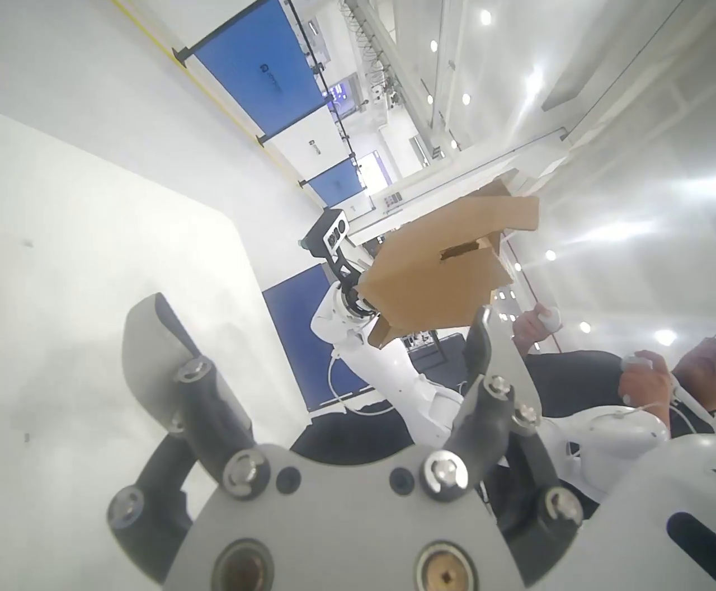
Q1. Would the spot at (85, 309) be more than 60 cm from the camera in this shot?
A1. No

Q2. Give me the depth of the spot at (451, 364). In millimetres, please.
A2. 1762

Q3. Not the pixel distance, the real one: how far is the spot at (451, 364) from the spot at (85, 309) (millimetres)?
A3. 1821

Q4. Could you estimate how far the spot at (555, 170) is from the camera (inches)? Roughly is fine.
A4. 192

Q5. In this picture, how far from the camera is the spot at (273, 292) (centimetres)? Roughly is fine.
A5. 86

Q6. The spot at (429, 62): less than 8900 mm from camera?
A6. Yes

